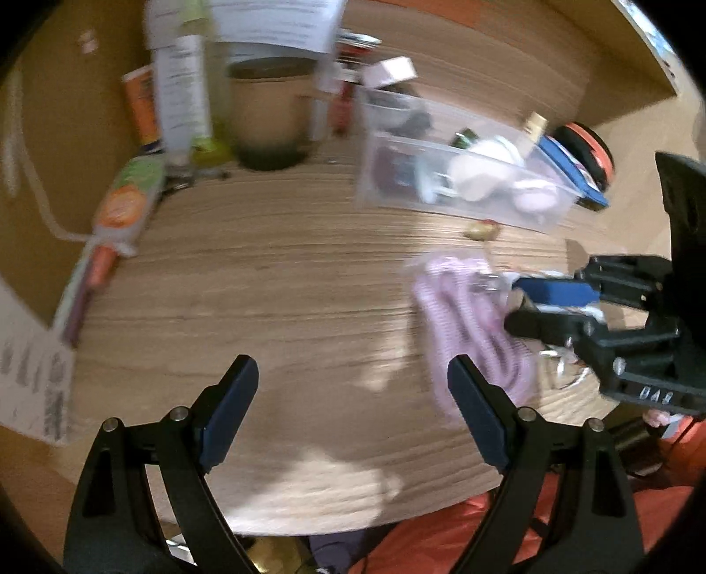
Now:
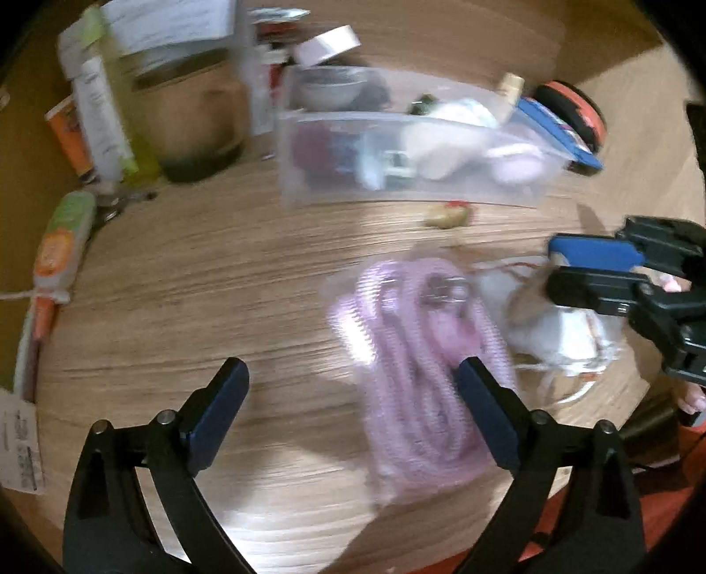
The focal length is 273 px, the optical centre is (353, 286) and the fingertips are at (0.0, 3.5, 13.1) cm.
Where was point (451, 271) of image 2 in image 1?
[489, 270]
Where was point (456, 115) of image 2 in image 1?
[492, 151]
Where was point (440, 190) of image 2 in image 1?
[473, 210]
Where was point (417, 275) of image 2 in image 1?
[466, 268]
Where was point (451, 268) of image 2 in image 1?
[488, 269]
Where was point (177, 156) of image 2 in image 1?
[259, 146]
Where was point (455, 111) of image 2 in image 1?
[491, 147]
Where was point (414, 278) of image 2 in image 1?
[464, 271]
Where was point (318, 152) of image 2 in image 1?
[386, 166]
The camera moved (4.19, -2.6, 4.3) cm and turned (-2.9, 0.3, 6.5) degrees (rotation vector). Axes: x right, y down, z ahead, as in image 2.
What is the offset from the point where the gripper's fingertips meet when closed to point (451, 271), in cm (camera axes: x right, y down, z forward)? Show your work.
In image 1: (489, 270)
Lens distortion: too large to triangulate
Depth by eye ≈ 14.0 cm
Right of the camera ≈ 5.3 cm
Down from the camera ≈ -0.8 cm
From the fingertips = (right, down, depth) - fingertips = (5.3, -0.8, 14.0) - (0.0, 3.5, 13.1) = (5.3, -4.3, 0.9) cm
Between the fingers? no
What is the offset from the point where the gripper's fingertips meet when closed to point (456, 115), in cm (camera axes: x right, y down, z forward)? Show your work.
In image 1: (492, 151)
Lens distortion: too large to triangulate
Depth by eye ≈ 18.5 cm
Right of the camera ≈ 8.8 cm
Down from the camera ≈ -14.4 cm
From the fingertips = (right, down, depth) - fingertips = (8.8, -14.4, 18.5) - (0.0, 3.5, 13.1) = (8.8, -17.9, 5.4) cm
Between the fingers? no
